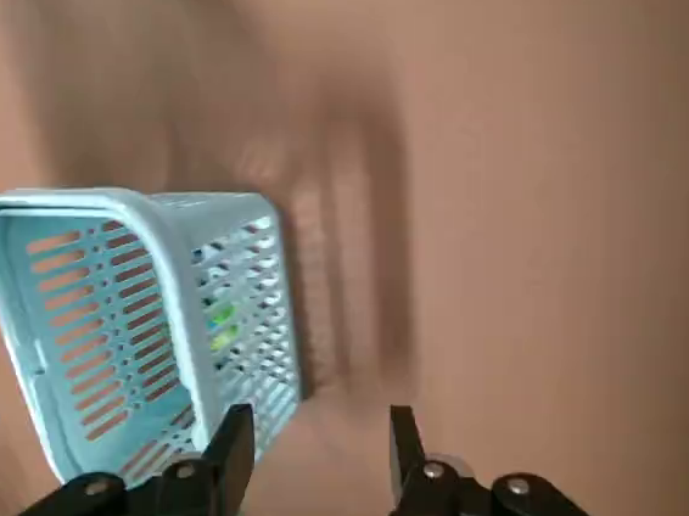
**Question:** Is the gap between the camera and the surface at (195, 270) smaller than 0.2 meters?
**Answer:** no

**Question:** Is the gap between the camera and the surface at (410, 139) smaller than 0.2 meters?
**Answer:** no

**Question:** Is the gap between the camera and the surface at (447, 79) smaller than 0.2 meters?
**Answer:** no

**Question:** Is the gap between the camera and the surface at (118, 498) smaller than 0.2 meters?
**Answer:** yes

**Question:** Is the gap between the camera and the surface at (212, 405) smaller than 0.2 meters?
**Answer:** no

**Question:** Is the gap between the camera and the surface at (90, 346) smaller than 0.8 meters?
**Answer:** yes

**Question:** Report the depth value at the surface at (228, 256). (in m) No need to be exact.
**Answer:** approximately 0.39 meters

